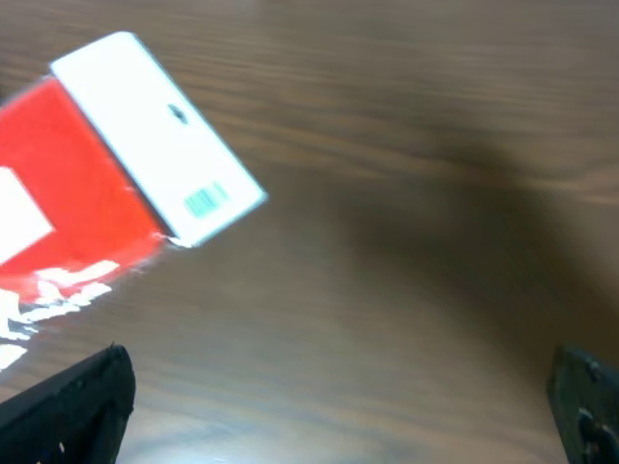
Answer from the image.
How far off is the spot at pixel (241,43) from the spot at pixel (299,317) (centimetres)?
23.2 cm
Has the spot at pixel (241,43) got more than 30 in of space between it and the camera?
no
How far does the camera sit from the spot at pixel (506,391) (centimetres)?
26.2 cm
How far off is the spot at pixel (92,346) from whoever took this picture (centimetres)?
28.3 cm
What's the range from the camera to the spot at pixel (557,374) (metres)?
0.089 m
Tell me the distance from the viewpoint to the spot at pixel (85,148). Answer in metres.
0.308 m
